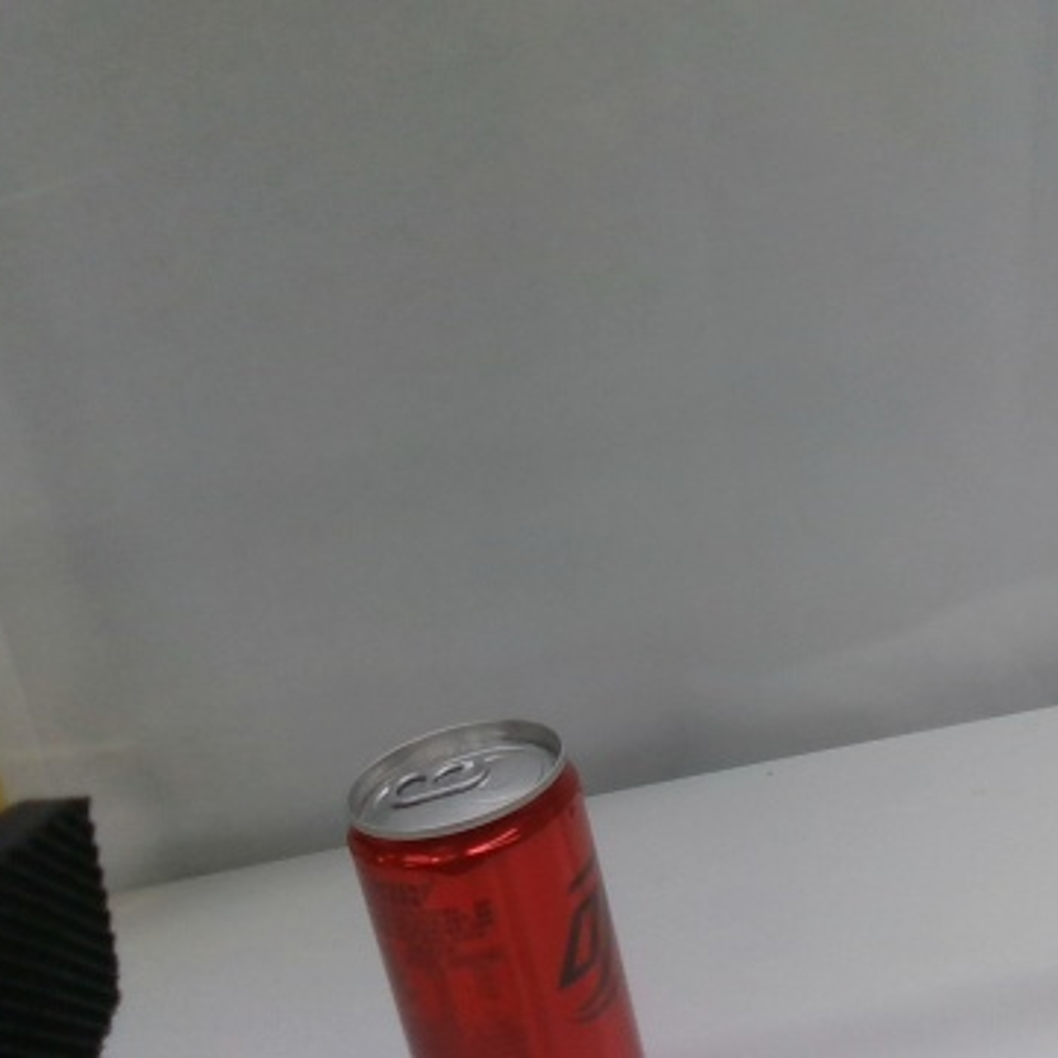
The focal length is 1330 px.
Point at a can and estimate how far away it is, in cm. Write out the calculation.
Pixel: (492, 900)
Edge pixels: (374, 932), (600, 879)
Apparent size = √((600 - 374)² + (932 - 879)²) = 232 px
Real size ≈ 5.4 cm
Distance = focal length · real size / apparent size = 1330 · 5.4 / 232 = 31.0 cm
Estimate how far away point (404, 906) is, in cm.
30.0
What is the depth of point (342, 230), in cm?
56.2
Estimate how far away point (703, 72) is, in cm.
55.1
